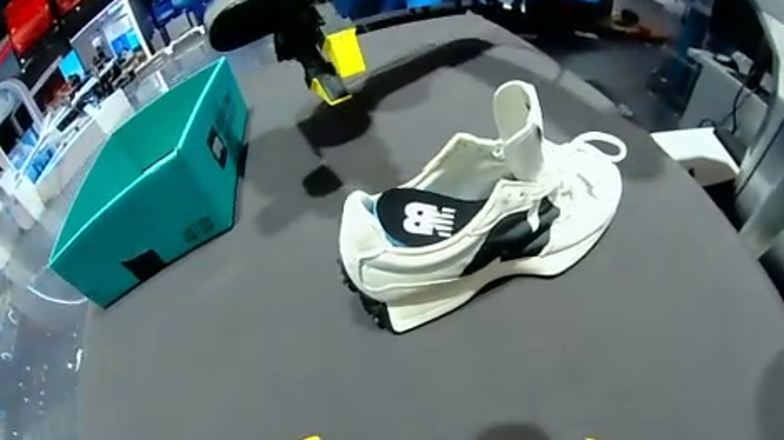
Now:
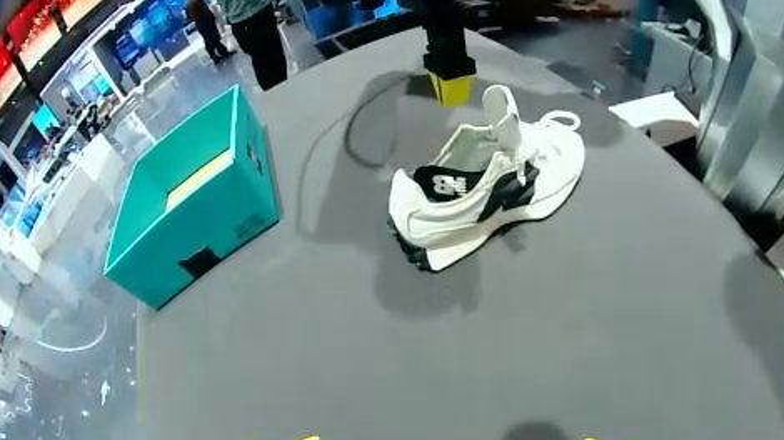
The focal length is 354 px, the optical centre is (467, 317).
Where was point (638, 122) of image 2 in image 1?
[676, 155]
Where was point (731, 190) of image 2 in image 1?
[769, 249]
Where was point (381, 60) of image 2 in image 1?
[398, 46]
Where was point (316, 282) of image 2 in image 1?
[255, 317]
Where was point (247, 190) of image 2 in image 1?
[196, 189]
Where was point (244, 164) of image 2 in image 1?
[195, 156]
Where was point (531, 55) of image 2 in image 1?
[565, 67]
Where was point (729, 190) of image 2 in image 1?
[767, 249]
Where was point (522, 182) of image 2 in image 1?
[534, 226]
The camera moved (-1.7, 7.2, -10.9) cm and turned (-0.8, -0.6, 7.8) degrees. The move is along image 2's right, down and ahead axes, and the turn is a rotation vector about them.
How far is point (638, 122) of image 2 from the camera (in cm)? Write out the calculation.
Same point in image 1: (676, 155)
Lens distortion: too large to triangulate
Depth ~ 83.8 cm
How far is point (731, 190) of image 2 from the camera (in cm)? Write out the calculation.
Same point in image 1: (769, 249)
Lens distortion: too large to triangulate
Depth ~ 63.3 cm
